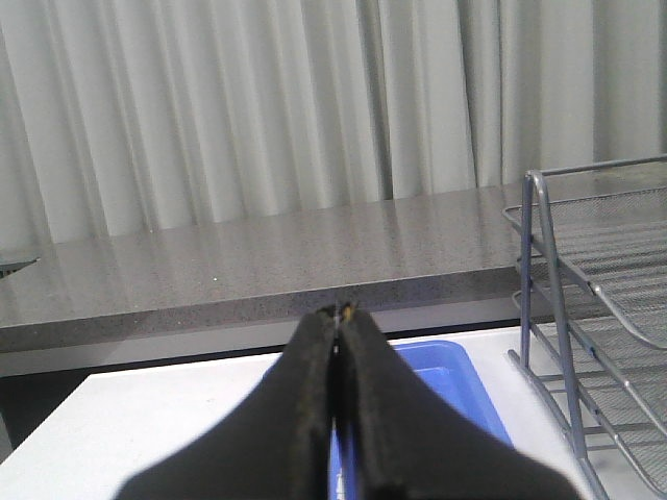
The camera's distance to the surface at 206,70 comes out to 1.28 metres.
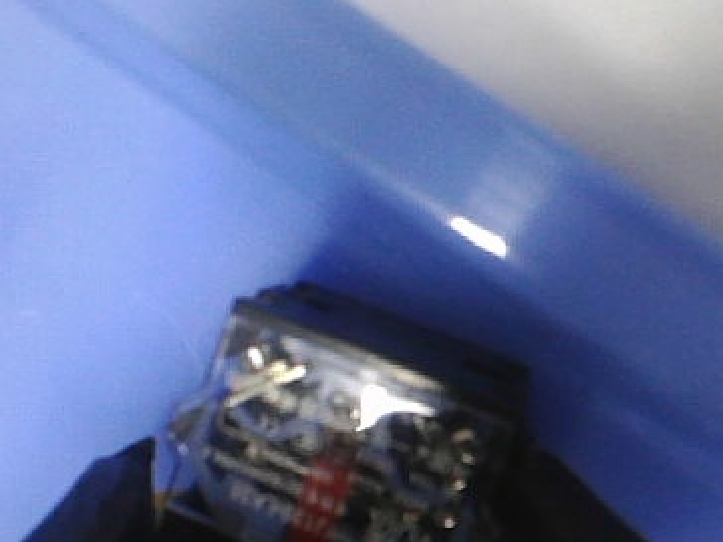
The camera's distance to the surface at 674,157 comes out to 0.12 metres.
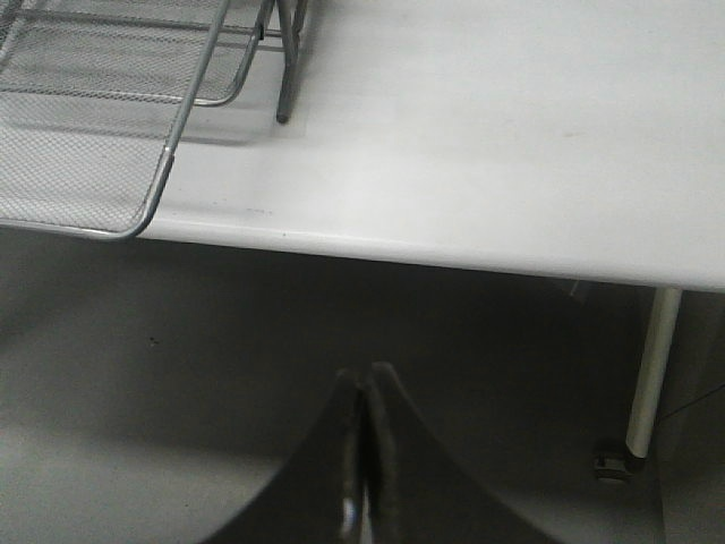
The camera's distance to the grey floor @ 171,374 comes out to 1.15 metres.
